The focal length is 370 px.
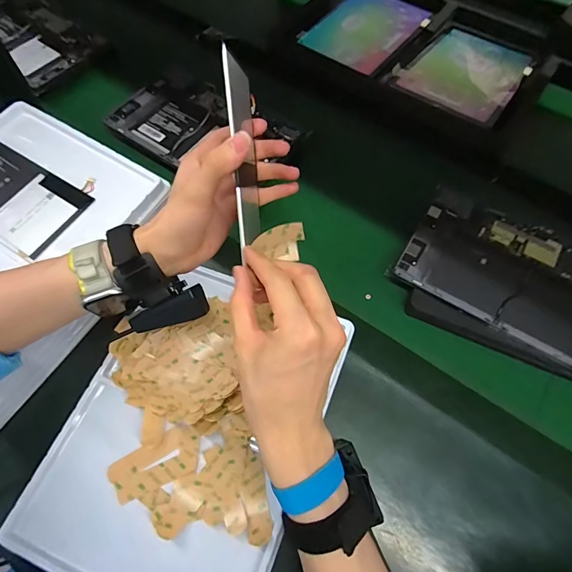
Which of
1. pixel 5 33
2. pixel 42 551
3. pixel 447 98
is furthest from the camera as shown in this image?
pixel 5 33

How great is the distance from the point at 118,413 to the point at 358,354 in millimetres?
272

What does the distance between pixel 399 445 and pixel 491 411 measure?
10.2cm

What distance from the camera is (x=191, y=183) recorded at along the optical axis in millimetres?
288

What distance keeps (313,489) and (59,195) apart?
1.335 ft

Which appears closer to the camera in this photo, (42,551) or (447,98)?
(42,551)

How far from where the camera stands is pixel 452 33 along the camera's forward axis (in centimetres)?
66.8

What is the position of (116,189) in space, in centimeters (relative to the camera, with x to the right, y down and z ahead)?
(-19.6, -11.2, 43.4)

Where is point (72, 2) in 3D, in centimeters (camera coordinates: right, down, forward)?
(-57.0, -75.9, 100.3)

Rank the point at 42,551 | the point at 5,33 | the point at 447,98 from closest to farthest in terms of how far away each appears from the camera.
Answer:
the point at 42,551, the point at 447,98, the point at 5,33

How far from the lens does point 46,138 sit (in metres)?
0.47

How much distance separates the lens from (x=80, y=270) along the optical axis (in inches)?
12.03

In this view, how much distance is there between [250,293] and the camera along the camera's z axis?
0.29 m

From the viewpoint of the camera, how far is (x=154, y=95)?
58.3 cm

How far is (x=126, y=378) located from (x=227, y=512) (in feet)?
0.54

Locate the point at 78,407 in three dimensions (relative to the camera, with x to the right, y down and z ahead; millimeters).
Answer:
(-217, 128, 392)

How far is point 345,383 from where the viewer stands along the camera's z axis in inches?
16.17

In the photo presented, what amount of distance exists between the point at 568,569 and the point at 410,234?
1.198 feet

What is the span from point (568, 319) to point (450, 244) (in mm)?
154

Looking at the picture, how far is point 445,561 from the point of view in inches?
13.65

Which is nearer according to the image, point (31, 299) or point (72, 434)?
point (31, 299)

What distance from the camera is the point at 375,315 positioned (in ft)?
1.50

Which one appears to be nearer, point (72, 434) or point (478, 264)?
point (72, 434)
